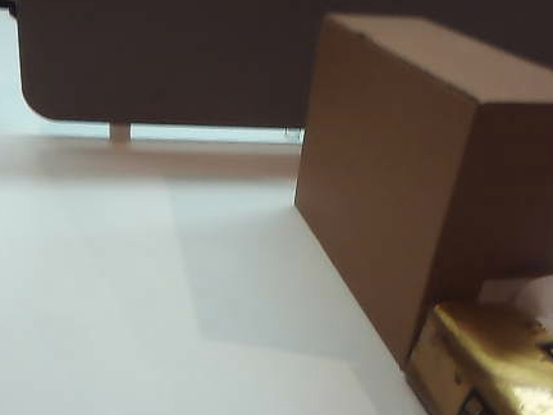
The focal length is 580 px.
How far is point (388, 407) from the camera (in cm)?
34.0
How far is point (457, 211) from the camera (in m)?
0.316
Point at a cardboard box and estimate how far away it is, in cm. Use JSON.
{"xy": [455, 156], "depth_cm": 30.6}
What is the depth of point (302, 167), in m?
0.543
